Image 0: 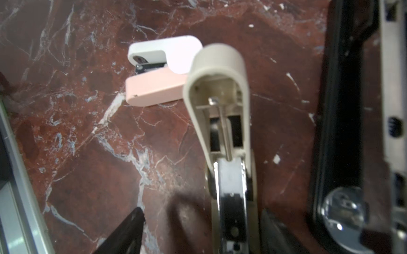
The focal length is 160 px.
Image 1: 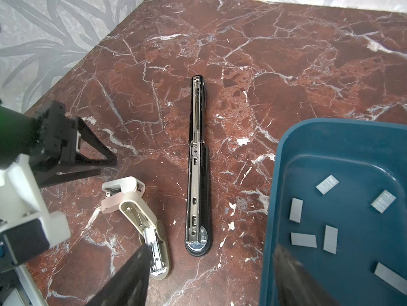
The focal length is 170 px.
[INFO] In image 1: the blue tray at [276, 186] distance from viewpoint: 17.7 centimeters
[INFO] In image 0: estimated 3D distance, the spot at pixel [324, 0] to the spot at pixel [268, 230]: 15.0 centimeters
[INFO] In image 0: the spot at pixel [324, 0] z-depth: 11.6 centimeters
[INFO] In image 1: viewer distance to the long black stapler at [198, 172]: 24.9 centimeters
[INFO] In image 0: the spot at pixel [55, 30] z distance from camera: 19.3 centimeters
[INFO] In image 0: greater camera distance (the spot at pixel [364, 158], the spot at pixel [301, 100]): The spot at pixel [301, 100]
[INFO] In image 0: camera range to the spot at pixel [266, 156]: 10.5 centimeters
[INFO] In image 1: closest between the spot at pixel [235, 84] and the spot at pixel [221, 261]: The spot at pixel [221, 261]
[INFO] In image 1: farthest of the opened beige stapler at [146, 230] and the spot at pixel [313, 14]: The spot at pixel [313, 14]
